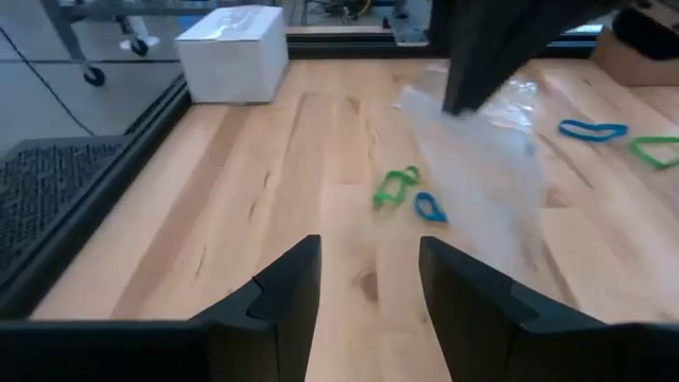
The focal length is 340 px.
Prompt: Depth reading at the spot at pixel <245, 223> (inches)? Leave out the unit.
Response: 11

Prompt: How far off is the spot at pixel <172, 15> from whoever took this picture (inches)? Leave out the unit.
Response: 103

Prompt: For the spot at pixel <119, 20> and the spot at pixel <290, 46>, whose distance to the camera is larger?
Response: spot at pixel <119, 20>

